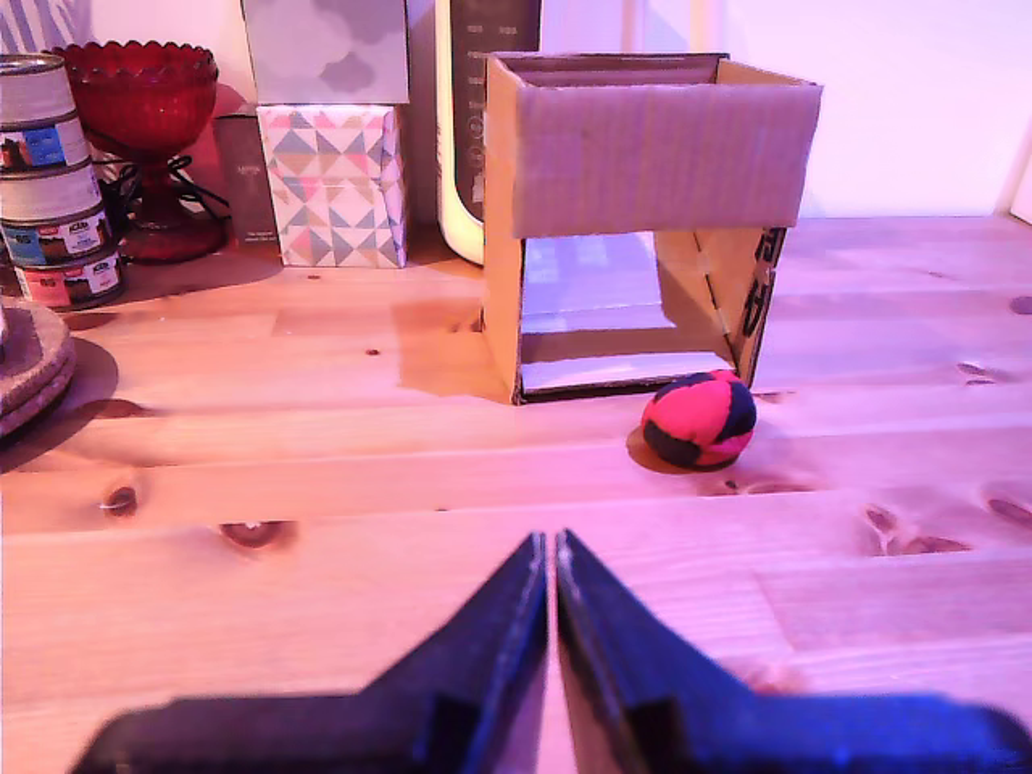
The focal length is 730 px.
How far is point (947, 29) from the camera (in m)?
0.655
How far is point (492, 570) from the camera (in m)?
0.309
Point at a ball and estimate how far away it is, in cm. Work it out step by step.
Position in the image: (700, 420)
Edges: (642, 420), (755, 420)
Size in the image = 755 - 642 = 113 px
Actual size ≈ 5.5 cm
Depth = focal length * actual size / size in the image = 730 * 5.5 / 113 = 35.5 cm
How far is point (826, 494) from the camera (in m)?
0.352
